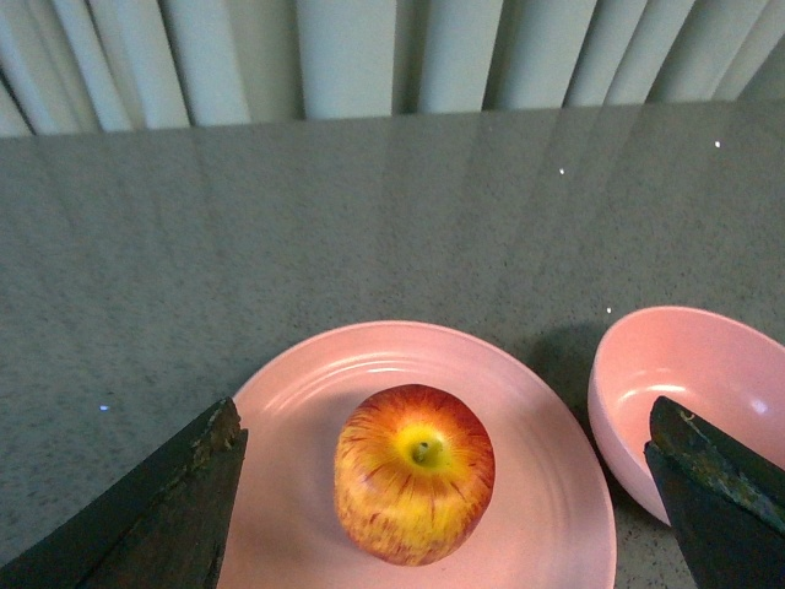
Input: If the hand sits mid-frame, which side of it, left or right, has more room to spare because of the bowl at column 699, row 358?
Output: left
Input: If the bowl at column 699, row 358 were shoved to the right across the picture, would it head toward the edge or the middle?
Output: the edge
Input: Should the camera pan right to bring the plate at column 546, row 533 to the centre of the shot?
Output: yes
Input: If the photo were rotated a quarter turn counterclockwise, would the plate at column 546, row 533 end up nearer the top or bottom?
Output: top
